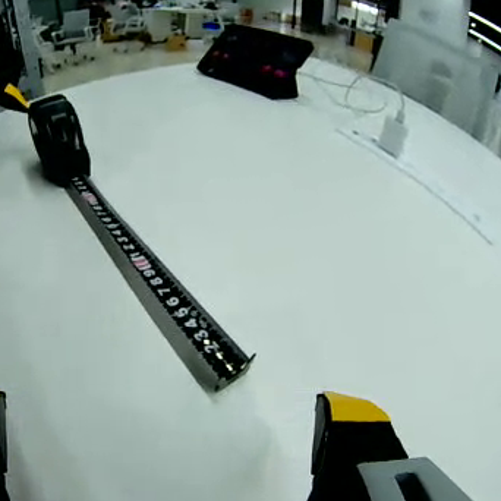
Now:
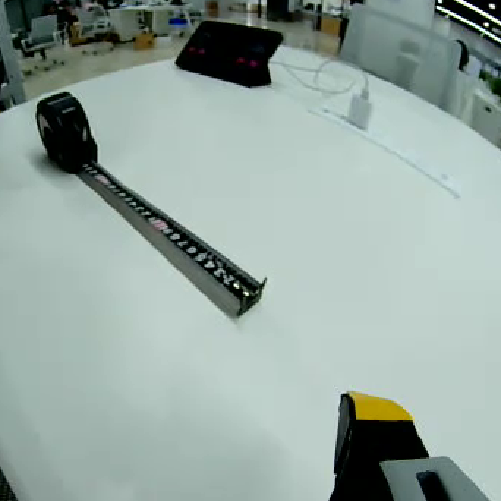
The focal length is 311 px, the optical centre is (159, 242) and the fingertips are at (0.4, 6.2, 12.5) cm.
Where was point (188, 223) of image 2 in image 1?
[174, 264]
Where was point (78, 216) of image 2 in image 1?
[55, 240]
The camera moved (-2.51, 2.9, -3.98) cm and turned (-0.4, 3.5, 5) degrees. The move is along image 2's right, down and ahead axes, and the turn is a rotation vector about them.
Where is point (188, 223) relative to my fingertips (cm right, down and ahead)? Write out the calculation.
In image 1: (174, 264)
Lens distortion: small
Without the rotation = (174, 264) rotated by (0.4, -3.5, -5) degrees = (157, 261)
Parallax in y = 261 - 223 = 38 px
Pixels from centre = 261 - 242 = 19 px
Depth = (focal length * move down - pixels from centre * move ahead) / parallax = (311 * 2.9 - 19 * (-3.98)) / 38 = (901.9 - (-75.62)) / 38 = 977.52 / 38 = 25.7 cm
Right of the camera = (x - centre x) * depth / focal length = (188 - 159) * 25.7 / 311 = 2.4 cm
Down from the camera = (y - centre y) * depth / focal length = (223 - 242) * 25.7 / 311 = -1.6 cm
Offset = (right, down, depth) - fingertips = (2.4, -1.6, 25.7) - (0.4, 6.2, 12.5) = (2.0, -7.8, 13.2) cm
Would the fingertips close on that exact spot? no
